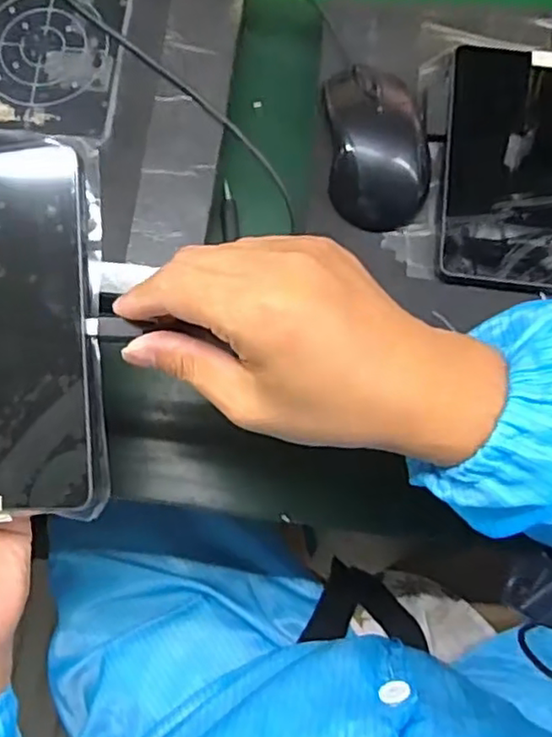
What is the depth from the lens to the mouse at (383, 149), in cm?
42.7
